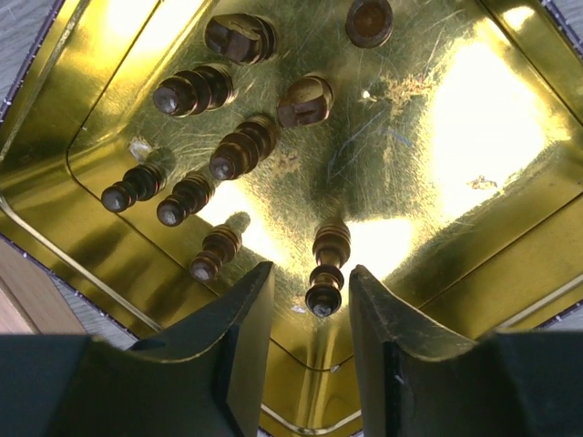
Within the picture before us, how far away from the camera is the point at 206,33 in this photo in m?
0.12

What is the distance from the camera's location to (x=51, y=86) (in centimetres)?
13.3

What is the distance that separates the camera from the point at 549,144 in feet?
0.48

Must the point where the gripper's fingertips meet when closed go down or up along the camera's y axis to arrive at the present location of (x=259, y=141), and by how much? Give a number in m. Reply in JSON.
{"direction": "up", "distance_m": 0.049}

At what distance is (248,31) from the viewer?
4.77 inches

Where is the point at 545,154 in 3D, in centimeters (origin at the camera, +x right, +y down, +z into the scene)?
(9.9, -2.5, 14.8)

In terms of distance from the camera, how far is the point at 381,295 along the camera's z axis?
0.10 m

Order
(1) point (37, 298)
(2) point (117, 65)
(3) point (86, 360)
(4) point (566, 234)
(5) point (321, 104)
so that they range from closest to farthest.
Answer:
1. (3) point (86, 360)
2. (5) point (321, 104)
3. (4) point (566, 234)
4. (2) point (117, 65)
5. (1) point (37, 298)

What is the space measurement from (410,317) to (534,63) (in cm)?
10.8

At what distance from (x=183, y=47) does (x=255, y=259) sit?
96mm

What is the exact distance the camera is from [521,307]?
134 mm

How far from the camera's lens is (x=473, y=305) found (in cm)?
15.6

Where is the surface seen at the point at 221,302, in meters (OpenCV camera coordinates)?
(-0.018, 0.022, 0.102)

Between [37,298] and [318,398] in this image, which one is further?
[37,298]

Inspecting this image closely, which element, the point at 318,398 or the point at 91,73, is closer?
the point at 91,73

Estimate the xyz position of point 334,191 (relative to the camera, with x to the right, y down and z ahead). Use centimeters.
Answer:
(1.9, -1.1, 16.9)

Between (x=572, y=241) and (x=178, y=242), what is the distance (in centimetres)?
16.8

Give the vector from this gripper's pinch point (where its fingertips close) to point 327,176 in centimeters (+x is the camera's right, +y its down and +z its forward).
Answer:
(0.9, -3.8, 1.8)

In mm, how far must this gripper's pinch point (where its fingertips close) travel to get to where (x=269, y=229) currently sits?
41

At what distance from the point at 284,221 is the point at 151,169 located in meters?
0.06

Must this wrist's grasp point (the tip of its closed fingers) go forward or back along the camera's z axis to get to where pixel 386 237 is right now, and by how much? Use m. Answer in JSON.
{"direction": "forward", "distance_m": 0.025}

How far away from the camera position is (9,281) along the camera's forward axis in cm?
20.5

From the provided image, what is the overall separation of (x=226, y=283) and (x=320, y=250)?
6.0 cm

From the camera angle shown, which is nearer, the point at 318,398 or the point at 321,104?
the point at 321,104

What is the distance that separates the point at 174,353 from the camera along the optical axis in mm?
67

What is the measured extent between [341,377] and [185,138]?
13.8 centimetres

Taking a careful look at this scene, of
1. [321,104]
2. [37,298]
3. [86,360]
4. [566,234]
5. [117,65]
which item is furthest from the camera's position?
[37,298]
